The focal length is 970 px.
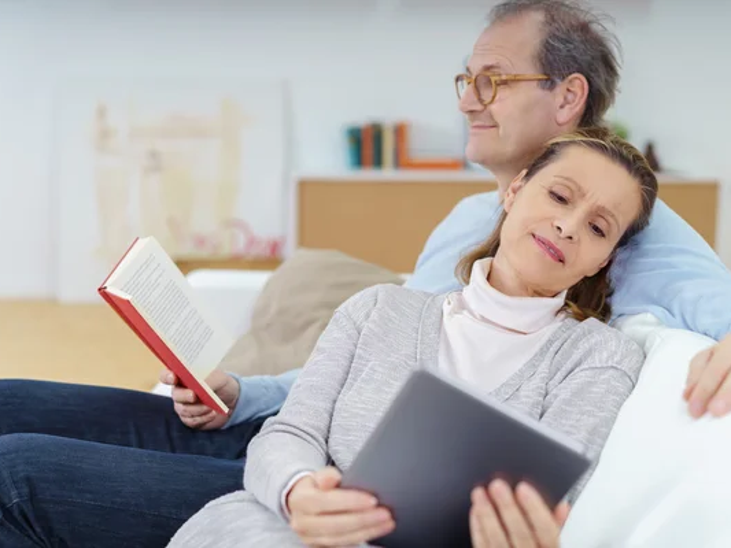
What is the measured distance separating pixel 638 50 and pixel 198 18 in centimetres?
210

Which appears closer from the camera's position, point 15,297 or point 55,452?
point 55,452

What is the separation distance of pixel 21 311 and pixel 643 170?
3.73m

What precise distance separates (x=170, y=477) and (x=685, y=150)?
3.97 m

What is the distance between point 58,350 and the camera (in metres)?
3.81

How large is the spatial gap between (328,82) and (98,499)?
3656 millimetres

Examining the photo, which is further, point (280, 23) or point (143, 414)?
point (280, 23)

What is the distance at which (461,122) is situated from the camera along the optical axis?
4.65m

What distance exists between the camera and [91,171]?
4637 mm

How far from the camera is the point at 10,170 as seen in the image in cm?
472

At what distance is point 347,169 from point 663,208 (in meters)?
3.22

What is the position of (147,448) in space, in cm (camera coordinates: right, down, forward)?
(-33, 27, 149)

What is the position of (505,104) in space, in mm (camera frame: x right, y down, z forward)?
(252, -305, 1751)

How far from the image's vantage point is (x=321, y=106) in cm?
469

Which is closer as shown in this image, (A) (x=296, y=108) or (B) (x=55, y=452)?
(B) (x=55, y=452)

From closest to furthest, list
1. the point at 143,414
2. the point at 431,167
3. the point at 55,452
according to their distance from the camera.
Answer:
the point at 55,452 → the point at 143,414 → the point at 431,167

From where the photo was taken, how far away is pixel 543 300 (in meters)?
1.27

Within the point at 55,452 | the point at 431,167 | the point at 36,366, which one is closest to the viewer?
the point at 55,452

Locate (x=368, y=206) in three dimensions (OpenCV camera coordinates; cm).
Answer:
(1, -31, 441)

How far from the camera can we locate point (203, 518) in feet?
3.74

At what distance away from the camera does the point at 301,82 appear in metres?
4.67

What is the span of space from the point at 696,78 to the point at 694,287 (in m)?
3.62

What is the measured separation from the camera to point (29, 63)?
4666mm
